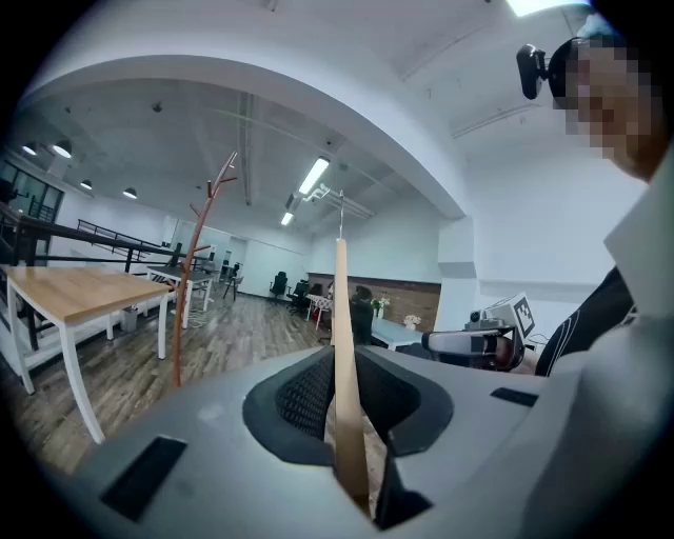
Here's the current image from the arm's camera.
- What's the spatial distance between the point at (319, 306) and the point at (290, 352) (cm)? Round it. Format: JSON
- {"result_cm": 144}
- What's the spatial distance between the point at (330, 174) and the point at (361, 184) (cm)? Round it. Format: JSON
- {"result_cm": 64}
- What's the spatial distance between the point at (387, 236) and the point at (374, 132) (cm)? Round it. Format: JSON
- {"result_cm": 206}
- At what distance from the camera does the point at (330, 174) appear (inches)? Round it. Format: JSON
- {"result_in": 110}
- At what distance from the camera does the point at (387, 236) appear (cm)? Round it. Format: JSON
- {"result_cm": 277}
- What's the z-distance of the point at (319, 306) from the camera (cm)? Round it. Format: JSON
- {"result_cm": 351}
